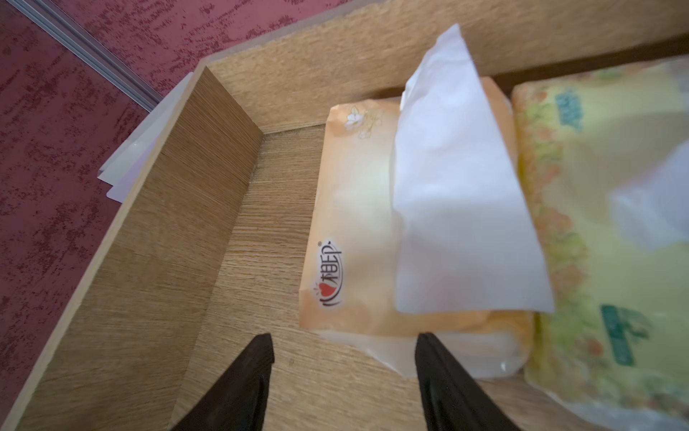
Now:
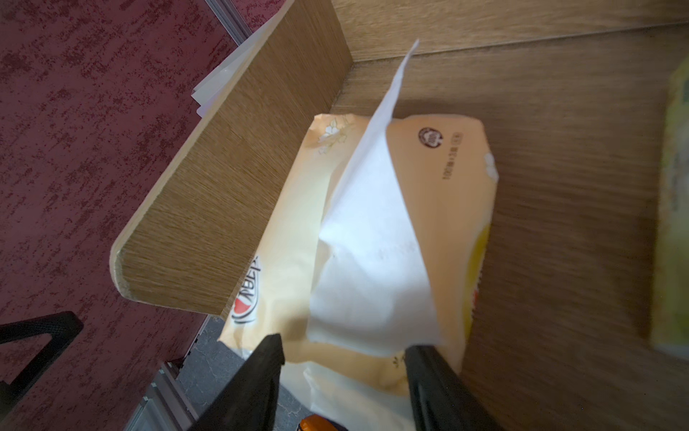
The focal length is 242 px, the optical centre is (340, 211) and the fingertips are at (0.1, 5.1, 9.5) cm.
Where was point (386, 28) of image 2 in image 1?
[285, 107]
